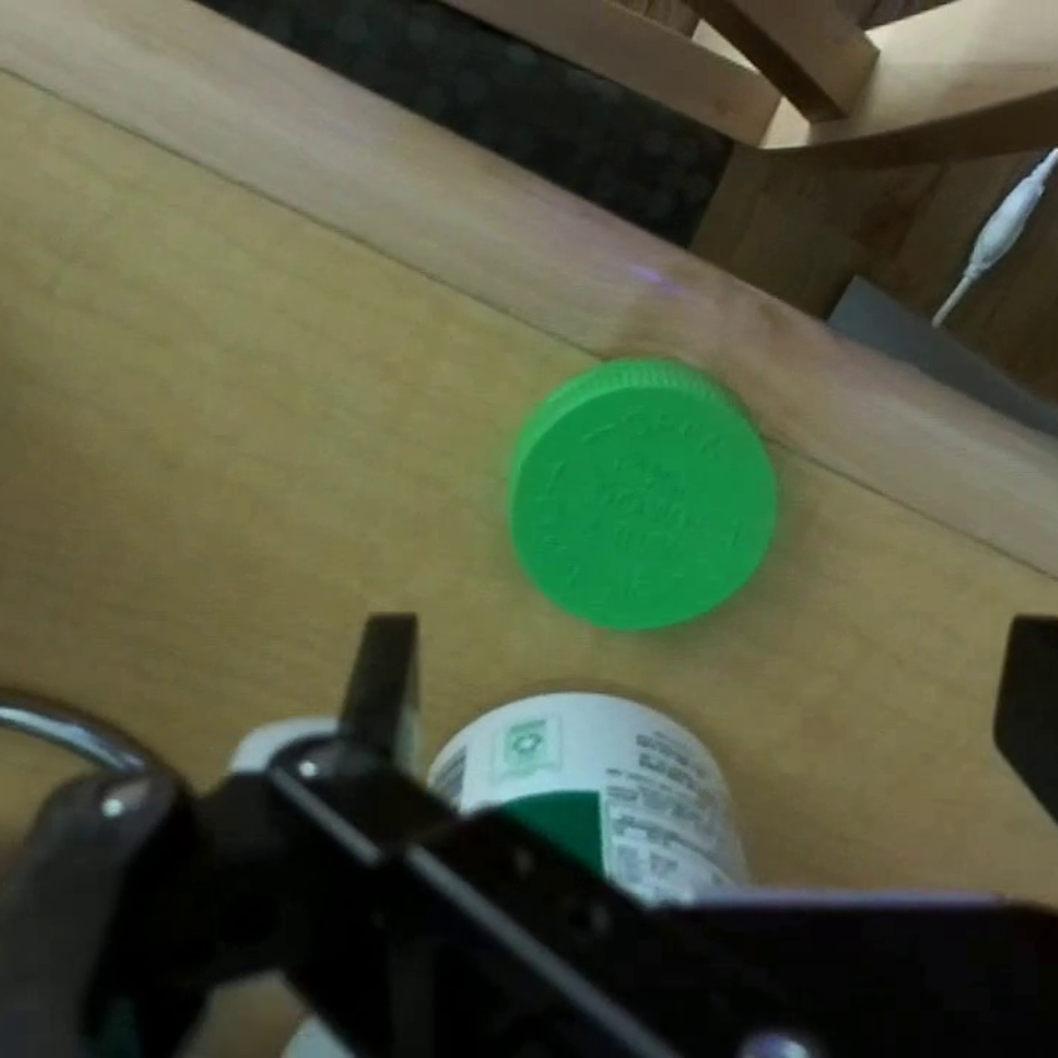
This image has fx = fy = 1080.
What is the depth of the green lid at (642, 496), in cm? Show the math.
True size ≈ 6.0 cm
Endpoints: (642, 360), (642, 628)
Size in pixels = 628 - 360 = 268 px
Depth = focal length · true size / size in pixels = 1080 · 6.0 / 268 = 24.2 cm
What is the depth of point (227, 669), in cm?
27.3
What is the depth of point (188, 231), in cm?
22.9
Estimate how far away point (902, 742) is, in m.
0.280
